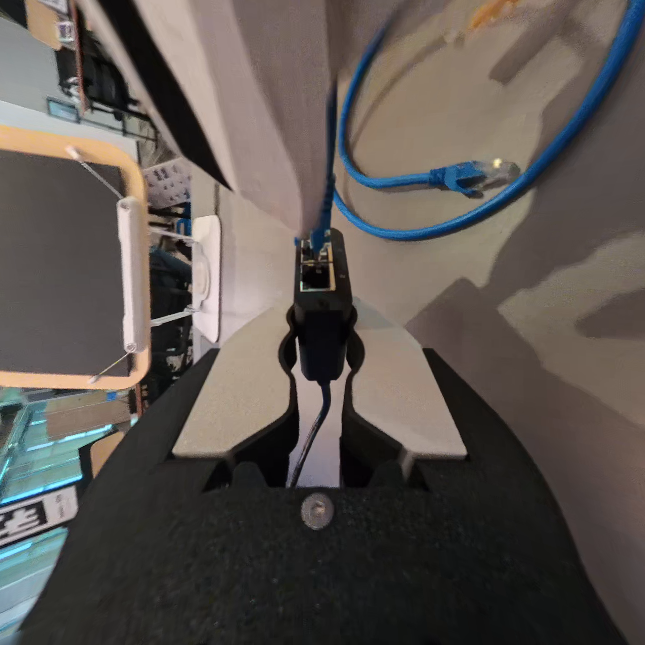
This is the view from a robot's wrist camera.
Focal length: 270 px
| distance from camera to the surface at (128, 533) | 4.9 cm |
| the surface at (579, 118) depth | 11.3 cm |
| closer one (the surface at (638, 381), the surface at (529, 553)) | The surface at (529, 553) |
